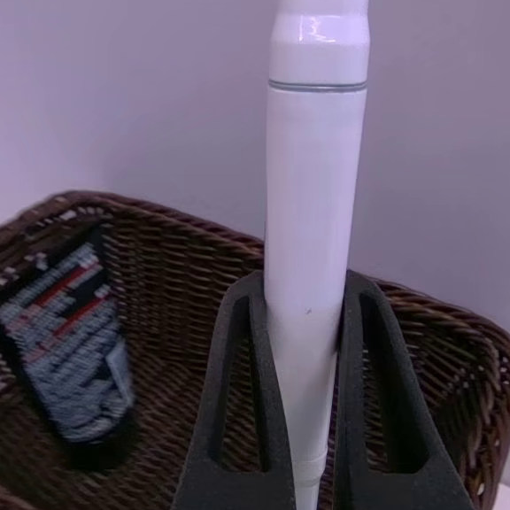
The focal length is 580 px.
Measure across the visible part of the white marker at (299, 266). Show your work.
Actual size ≈ 1.4 cm
Endpoints: (265, 264), (347, 269)
Apparent size = √((347 - 265)² + (269 - 264)²) = 82 px
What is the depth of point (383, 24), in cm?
22.9
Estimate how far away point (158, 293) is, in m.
0.376
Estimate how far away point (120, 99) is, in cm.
33.3
